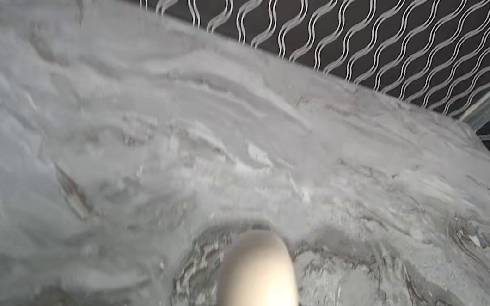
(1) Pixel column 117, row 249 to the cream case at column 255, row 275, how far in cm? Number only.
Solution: 18.4
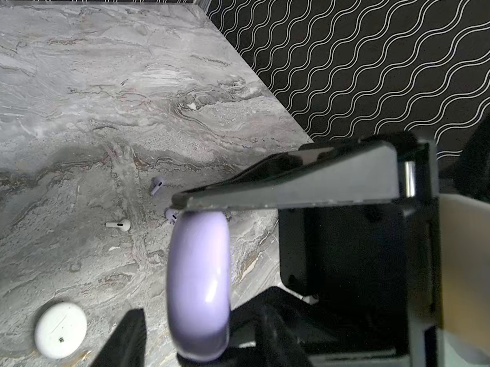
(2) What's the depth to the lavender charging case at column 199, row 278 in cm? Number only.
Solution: 8.5
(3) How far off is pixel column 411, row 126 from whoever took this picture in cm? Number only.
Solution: 67.4
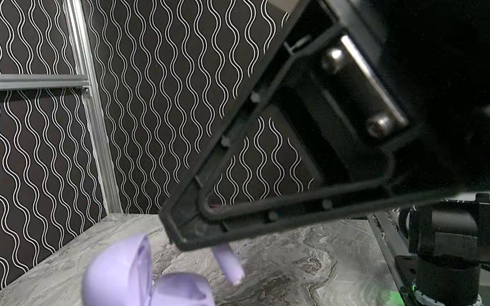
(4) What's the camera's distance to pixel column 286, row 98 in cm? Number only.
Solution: 11.0
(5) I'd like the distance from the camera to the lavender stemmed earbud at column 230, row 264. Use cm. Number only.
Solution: 9.1
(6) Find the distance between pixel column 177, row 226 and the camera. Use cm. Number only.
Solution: 8.7
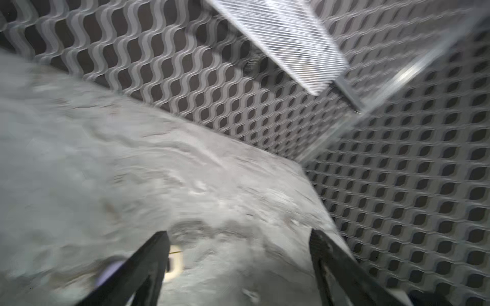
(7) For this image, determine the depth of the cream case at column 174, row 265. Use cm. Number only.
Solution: 26.6
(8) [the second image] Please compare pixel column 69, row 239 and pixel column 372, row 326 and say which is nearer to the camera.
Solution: pixel column 372, row 326
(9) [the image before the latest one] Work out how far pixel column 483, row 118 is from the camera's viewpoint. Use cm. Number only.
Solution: 7.5
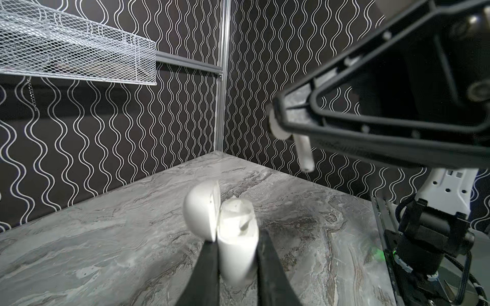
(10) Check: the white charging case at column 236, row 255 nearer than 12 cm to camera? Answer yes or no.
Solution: yes
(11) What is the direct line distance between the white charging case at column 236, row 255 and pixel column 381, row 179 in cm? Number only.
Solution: 74.7
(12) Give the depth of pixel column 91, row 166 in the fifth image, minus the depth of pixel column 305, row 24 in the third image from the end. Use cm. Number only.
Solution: 41.5
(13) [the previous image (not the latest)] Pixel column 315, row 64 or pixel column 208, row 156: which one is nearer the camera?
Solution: pixel column 315, row 64
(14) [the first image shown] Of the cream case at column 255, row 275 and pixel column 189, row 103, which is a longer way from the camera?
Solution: pixel column 189, row 103
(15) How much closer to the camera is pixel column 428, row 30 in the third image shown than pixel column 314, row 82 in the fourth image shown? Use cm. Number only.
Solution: 40.0
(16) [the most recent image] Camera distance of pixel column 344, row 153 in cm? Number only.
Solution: 8.7
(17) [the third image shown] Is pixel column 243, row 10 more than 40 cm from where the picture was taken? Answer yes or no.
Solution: yes
